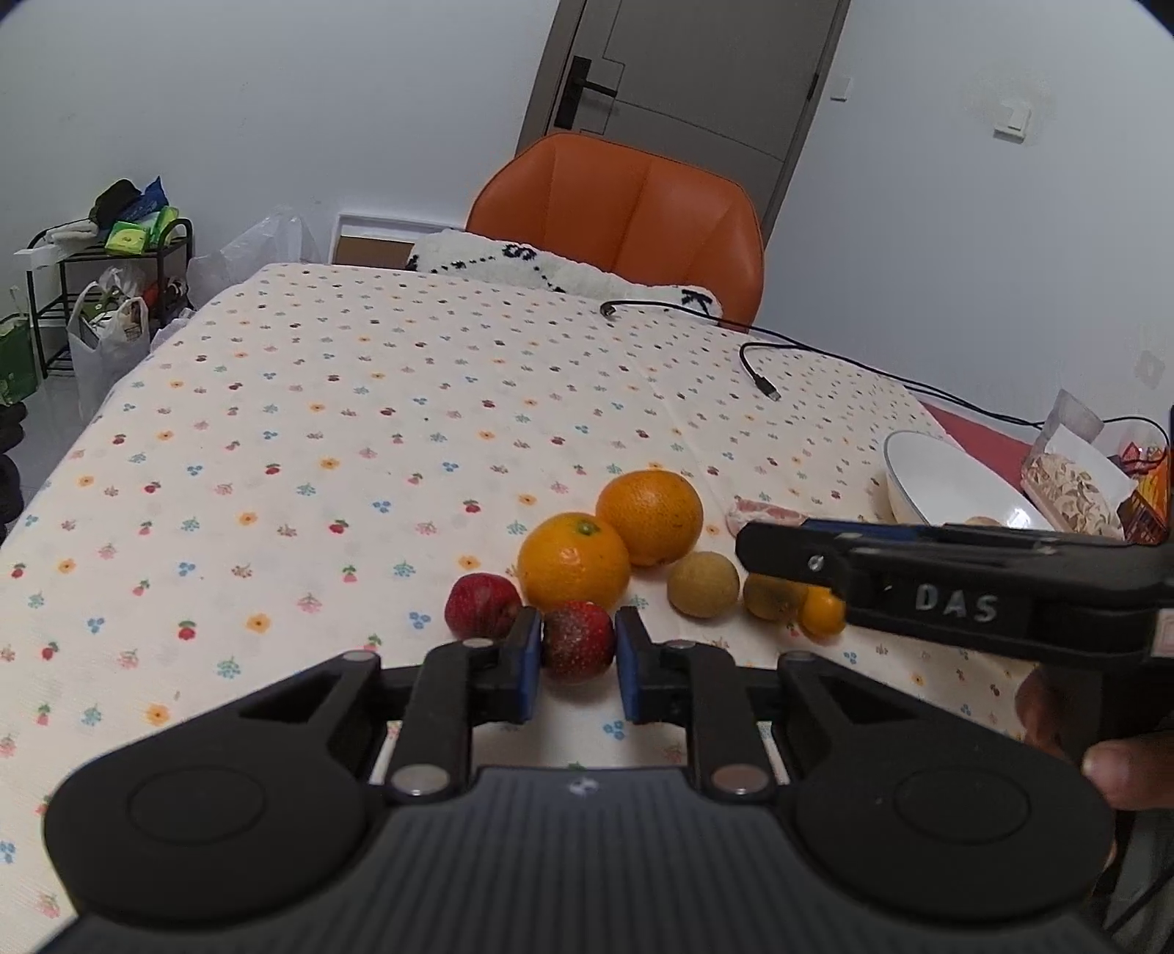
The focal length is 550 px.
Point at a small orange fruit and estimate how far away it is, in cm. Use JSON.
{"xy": [654, 508], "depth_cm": 20.5}
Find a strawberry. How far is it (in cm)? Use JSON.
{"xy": [577, 630], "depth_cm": 14.4}
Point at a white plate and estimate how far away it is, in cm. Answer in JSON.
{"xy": [939, 485], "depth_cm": 35.1}
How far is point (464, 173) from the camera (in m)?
1.409
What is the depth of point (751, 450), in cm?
33.4
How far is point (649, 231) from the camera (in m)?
0.834
